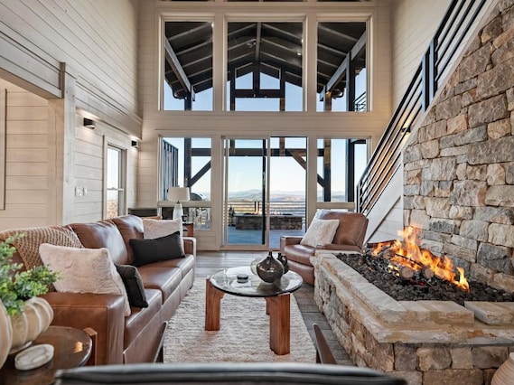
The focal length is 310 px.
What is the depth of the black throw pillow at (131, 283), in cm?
204.7
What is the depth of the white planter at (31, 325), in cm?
114.5
